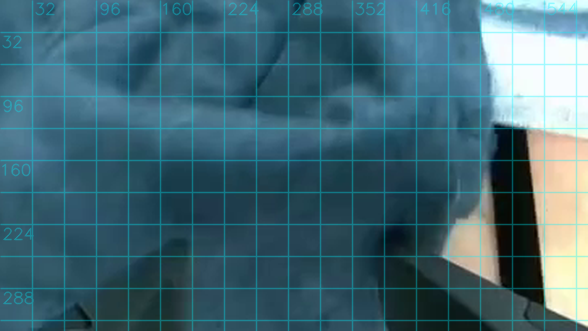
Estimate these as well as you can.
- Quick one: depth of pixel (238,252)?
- approx. 11.2 centimetres
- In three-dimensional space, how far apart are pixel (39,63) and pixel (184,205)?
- approx. 5.5 centimetres
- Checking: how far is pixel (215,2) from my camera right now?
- approx. 15.2 centimetres
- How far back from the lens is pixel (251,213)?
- approx. 10.6 centimetres
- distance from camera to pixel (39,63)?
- approx. 12.5 centimetres
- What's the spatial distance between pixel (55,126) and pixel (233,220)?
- approx. 4.4 centimetres
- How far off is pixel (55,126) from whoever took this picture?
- approx. 11.0 centimetres
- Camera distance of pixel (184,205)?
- approx. 10.7 centimetres
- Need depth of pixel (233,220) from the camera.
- approx. 10.7 centimetres
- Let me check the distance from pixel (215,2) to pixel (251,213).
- approx. 7.5 centimetres
